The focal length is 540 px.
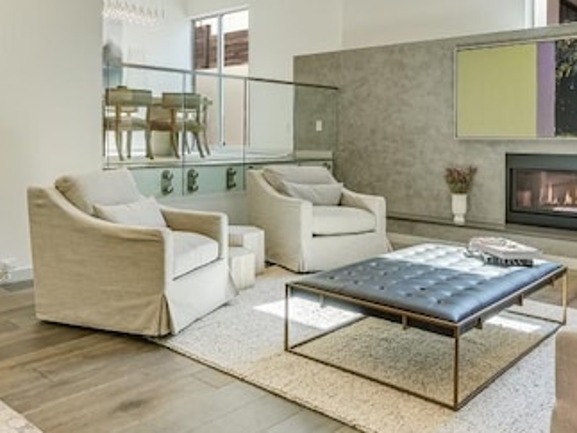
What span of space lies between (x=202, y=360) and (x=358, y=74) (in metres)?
4.94

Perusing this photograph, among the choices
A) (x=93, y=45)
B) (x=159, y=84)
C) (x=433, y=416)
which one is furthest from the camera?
(x=159, y=84)

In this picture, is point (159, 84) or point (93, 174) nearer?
point (93, 174)

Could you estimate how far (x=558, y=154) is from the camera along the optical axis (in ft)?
18.9

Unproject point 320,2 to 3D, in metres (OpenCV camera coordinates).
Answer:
(0.45, -3.07, 7.56)

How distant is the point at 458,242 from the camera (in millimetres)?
6228

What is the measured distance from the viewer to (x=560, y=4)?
5.89m

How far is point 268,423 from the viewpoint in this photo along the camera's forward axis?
2.33 m

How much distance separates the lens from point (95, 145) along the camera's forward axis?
4430mm

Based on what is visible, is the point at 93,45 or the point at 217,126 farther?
the point at 217,126

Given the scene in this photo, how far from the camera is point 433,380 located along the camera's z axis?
282 centimetres

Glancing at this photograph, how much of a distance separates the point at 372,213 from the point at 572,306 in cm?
168

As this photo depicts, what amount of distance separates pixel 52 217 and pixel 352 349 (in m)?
1.87

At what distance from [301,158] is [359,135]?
792 millimetres

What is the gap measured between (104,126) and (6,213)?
46.9 inches

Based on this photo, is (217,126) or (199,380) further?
(217,126)

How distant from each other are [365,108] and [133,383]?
201 inches

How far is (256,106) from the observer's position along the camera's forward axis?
6.38 meters

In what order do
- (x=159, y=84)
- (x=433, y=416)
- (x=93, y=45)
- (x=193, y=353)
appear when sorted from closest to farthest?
(x=433, y=416)
(x=193, y=353)
(x=93, y=45)
(x=159, y=84)

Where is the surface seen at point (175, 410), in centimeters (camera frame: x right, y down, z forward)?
(-49, 80, 237)

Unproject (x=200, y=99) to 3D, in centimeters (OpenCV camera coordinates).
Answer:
(-94, -125, 560)

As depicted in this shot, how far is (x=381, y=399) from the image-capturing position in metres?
2.59

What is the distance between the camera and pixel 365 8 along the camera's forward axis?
279 inches
